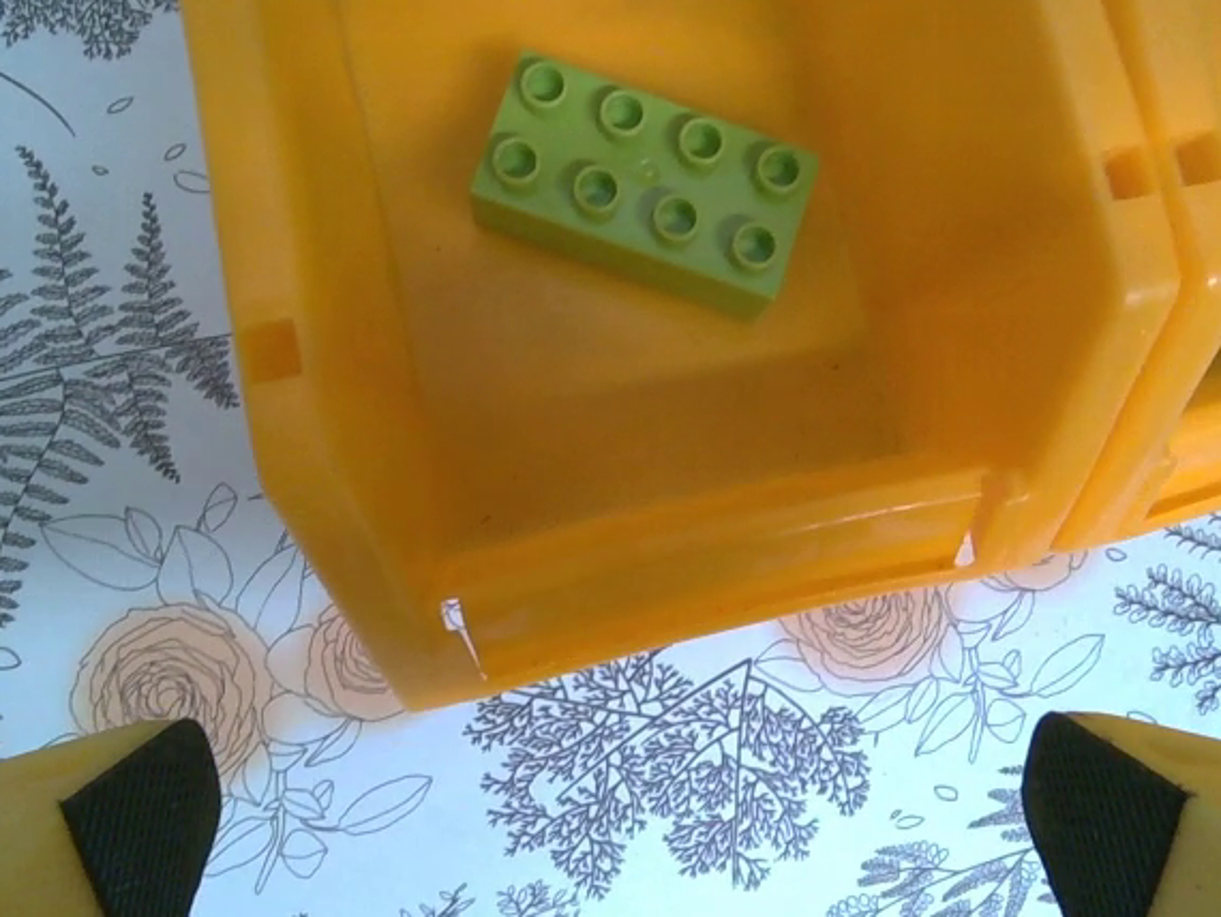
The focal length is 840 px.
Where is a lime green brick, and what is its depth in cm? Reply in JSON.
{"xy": [603, 172], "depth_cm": 16.0}
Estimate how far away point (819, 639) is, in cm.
18.1
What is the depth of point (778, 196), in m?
0.162
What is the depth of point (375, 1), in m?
0.181
